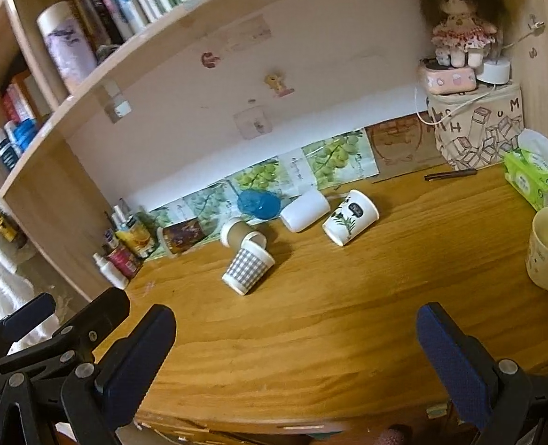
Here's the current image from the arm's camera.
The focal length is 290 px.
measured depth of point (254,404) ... 13.7 inches
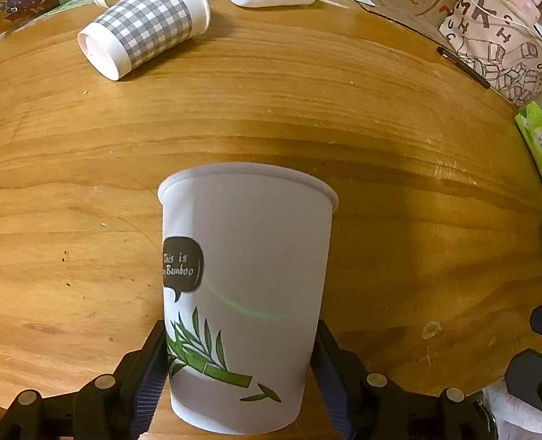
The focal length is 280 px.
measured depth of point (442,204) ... 7.6 inches
